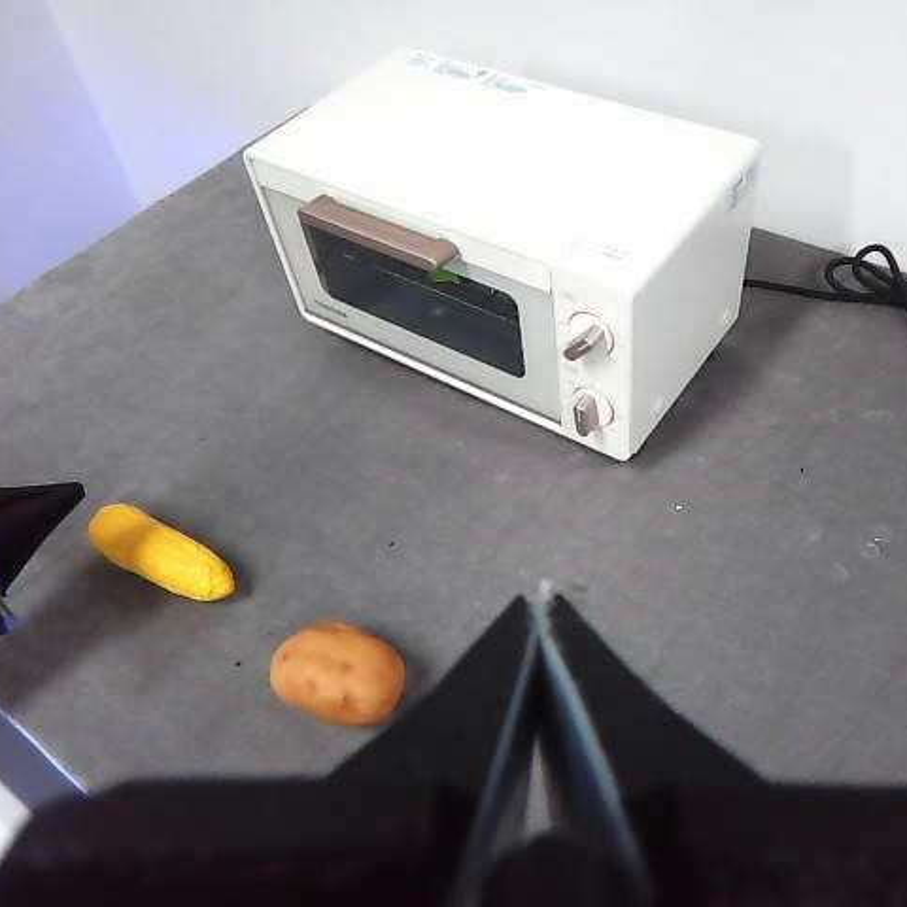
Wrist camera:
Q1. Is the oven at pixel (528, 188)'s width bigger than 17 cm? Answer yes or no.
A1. Yes

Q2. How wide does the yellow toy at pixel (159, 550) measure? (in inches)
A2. 1.7 in

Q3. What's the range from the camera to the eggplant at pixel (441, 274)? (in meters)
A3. 0.649 m

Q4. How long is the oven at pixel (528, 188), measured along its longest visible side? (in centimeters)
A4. 42.6 cm

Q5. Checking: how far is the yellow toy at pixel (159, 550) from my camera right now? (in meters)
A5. 0.636 m

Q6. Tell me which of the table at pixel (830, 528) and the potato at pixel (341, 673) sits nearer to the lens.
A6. The potato

